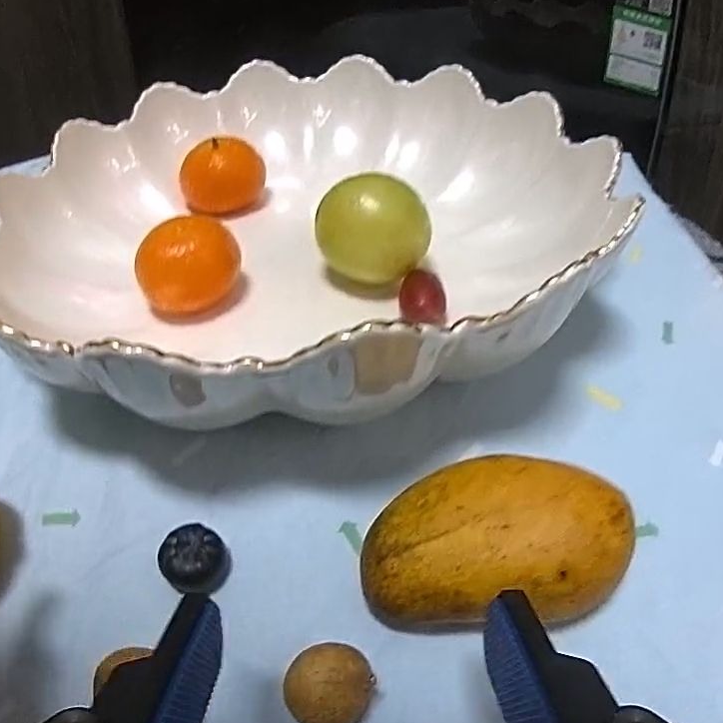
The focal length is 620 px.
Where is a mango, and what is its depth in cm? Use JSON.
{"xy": [494, 523], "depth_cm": 15.1}
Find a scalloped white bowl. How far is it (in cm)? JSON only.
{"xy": [528, 217], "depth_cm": 27.2}
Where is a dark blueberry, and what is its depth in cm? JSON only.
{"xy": [195, 559], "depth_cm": 17.5}
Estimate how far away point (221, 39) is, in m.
0.535
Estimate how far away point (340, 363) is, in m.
0.151
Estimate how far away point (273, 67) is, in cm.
32.6
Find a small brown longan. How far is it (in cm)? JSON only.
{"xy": [329, 686], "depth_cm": 14.0}
